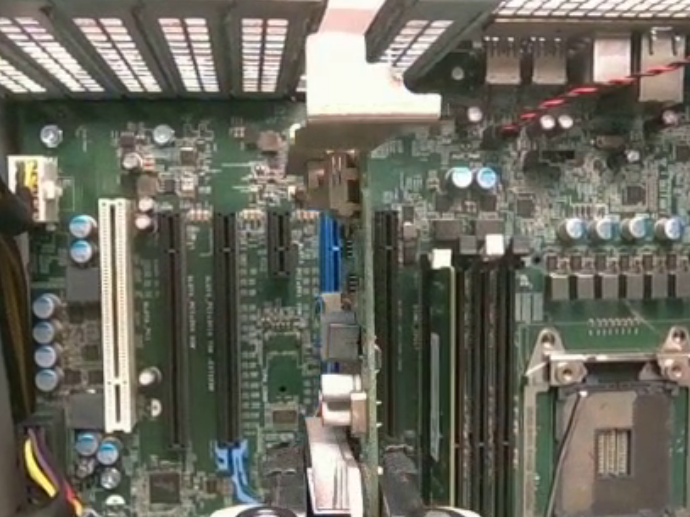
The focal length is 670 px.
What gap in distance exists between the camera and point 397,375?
0.865ft

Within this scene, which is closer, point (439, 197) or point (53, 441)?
point (53, 441)

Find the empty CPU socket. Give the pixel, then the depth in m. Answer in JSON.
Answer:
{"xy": [609, 451], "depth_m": 0.278}

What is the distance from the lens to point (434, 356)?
25.7 centimetres

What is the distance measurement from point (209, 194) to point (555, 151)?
133mm

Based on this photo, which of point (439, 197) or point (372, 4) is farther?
point (439, 197)

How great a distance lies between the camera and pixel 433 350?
0.256m

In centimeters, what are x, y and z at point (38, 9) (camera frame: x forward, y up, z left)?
(14.8, 5.7, 7.0)

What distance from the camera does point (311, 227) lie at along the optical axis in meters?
0.260

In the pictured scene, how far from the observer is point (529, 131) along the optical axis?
0.880 ft

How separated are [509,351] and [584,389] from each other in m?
0.036

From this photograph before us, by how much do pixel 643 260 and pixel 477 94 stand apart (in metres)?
0.096

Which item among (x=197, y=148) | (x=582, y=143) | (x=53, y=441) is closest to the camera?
(x=53, y=441)

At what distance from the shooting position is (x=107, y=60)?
0.195 metres

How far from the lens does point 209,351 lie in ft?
0.835

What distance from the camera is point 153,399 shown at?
25.2 centimetres

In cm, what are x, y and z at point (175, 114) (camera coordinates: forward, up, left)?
(25.2, 5.5, 6.5)

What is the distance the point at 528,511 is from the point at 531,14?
0.626 ft

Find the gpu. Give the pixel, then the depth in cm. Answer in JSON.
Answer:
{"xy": [336, 444], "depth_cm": 14.9}
